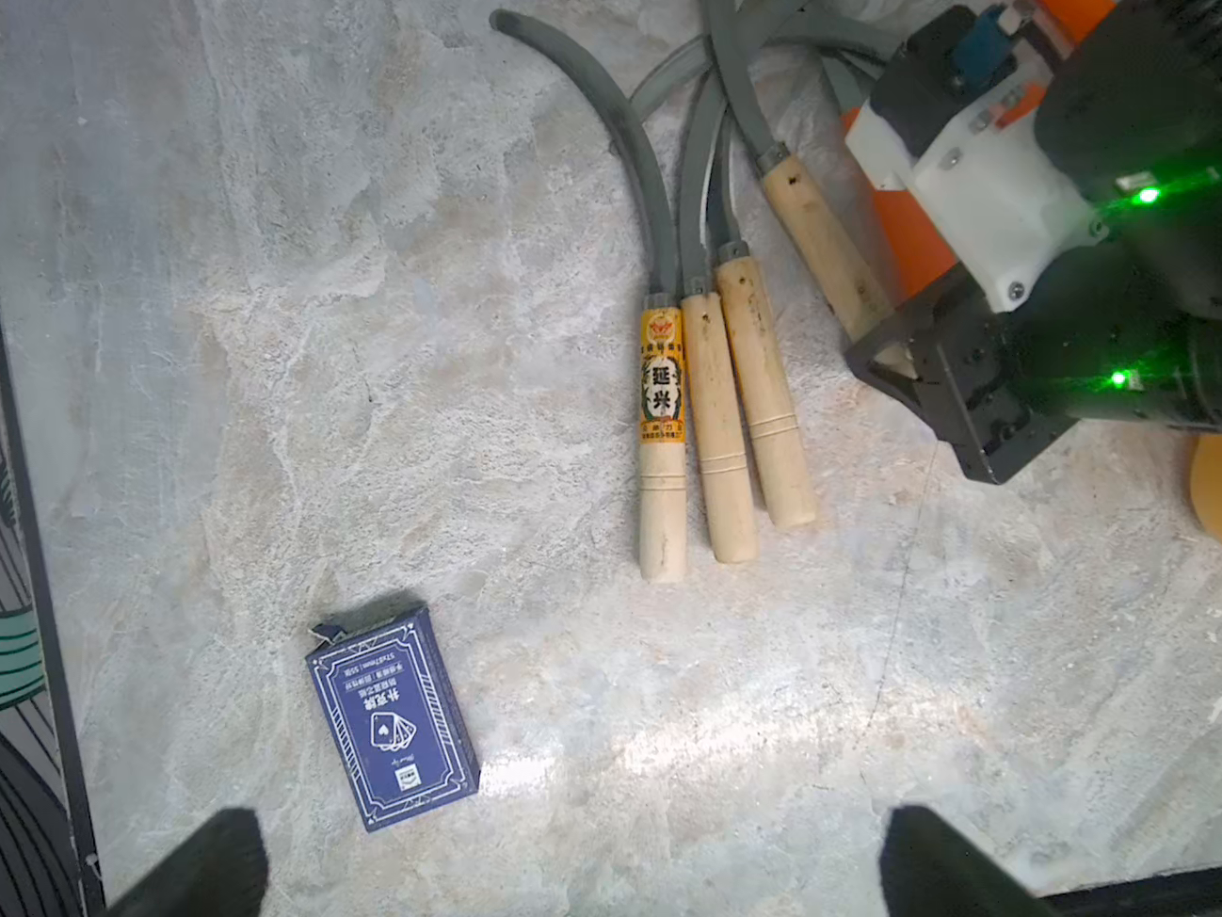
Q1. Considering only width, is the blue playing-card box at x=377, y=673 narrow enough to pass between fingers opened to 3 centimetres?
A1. no

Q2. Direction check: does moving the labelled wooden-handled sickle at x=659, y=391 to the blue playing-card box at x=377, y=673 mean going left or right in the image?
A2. left

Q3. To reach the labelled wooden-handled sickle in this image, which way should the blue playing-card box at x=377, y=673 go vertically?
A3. up

